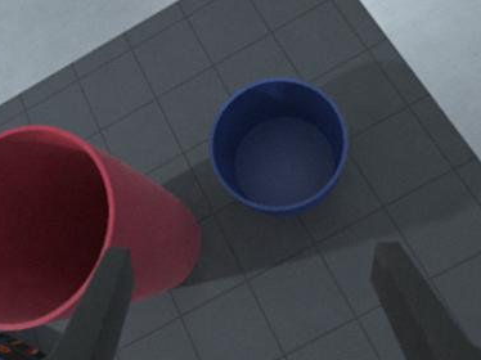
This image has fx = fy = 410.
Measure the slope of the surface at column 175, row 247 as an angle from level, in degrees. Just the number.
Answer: 88
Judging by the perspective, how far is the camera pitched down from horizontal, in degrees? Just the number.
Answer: 75
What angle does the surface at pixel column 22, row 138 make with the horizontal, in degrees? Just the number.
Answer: 89
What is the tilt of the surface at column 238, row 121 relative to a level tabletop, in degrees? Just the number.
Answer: 86
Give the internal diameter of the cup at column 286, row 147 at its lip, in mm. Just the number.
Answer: 80
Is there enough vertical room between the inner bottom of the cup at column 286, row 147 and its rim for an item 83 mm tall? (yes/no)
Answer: no
